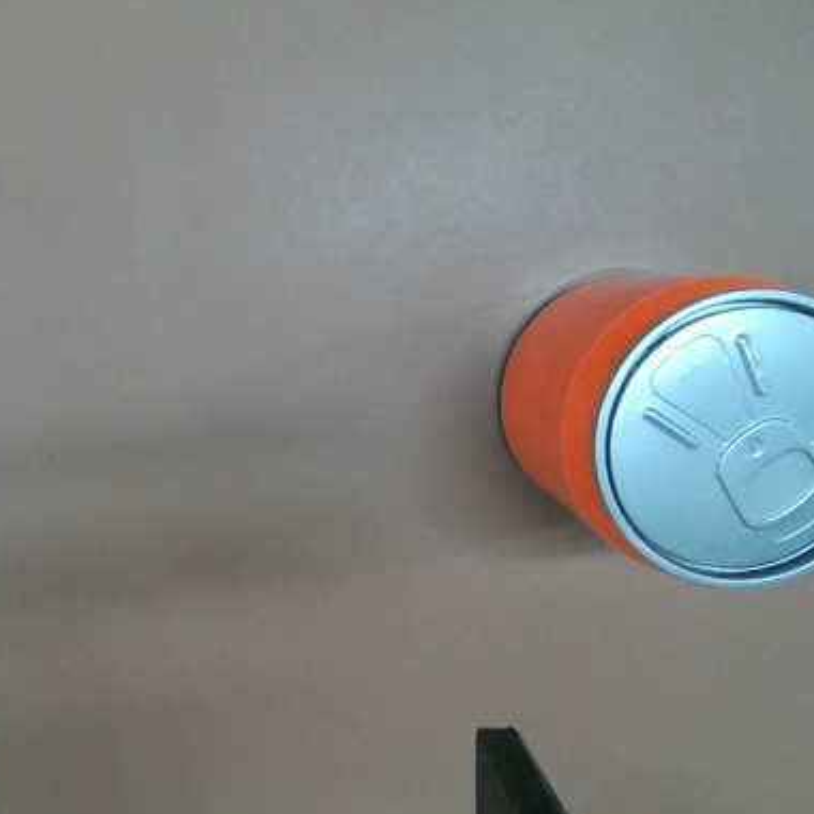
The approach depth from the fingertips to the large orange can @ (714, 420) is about 286 mm.
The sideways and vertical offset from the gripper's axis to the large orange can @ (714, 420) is 244 mm to the right and 37 mm up.
